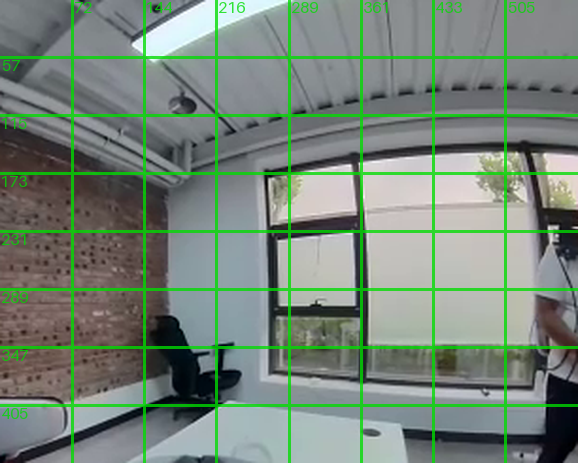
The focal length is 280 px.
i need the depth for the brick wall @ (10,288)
4.3 feet.
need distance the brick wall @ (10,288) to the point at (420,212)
11.2 feet.
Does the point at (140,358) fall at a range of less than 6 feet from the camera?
No.
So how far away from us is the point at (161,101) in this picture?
7.7 feet.
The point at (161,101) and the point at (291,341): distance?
8.4 feet.
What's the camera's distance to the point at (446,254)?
8.6 feet.
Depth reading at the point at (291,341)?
9.1 feet.
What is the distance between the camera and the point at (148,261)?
8.9 feet.
